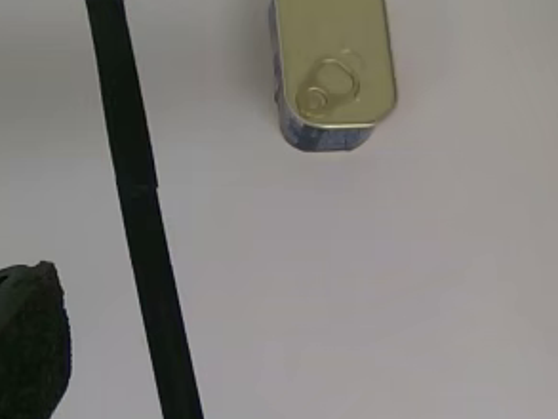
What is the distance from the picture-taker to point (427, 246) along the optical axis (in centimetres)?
39.8

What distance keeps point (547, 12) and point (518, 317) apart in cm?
19.0

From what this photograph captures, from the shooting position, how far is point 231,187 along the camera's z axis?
1.295 ft

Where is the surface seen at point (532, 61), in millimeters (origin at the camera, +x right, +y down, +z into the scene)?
(152, -89, 436)

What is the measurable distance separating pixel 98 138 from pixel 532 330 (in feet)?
0.82

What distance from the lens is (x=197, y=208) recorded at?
15.35 inches

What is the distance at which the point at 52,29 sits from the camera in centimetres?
40.5

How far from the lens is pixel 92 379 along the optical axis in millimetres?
363

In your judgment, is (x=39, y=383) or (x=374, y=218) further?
(x=374, y=218)

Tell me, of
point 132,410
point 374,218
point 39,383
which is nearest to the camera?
point 39,383

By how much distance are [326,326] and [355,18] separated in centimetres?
15.6

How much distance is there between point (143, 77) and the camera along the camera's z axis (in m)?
0.41

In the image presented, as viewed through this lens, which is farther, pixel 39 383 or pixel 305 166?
pixel 305 166

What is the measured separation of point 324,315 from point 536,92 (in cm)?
18.5

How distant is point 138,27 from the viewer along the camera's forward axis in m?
0.41

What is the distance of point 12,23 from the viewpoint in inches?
15.89

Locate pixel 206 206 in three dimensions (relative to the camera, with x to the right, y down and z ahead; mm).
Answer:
(-36, -1, 391)

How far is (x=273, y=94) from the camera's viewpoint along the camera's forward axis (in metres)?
0.41

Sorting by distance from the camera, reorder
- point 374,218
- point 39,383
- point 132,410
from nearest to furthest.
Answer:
point 39,383
point 132,410
point 374,218

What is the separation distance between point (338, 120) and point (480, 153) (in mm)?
103

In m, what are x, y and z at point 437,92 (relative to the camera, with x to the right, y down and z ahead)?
(0.091, -0.067, 0.423)

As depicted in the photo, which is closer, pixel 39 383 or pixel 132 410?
pixel 39 383

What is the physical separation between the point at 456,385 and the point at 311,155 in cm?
14.4
